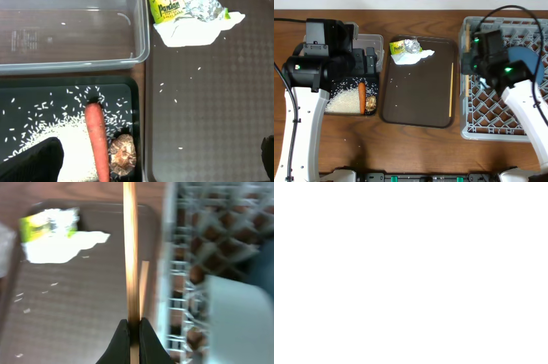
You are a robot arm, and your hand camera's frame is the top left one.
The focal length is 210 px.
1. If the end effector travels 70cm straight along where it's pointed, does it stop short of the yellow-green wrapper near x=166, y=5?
no
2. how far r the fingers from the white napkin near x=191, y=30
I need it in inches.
12.8in
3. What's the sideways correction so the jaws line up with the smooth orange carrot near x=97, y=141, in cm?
left by 10.2cm
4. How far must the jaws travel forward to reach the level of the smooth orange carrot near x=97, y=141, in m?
0.177m
